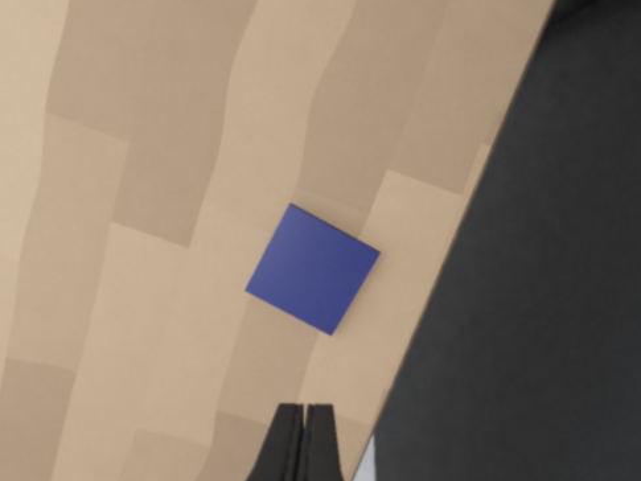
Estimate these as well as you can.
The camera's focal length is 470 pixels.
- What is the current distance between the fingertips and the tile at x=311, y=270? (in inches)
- about 5.2in
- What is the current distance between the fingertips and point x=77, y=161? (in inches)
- about 7.8in
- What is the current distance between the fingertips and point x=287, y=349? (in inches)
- about 5.7in
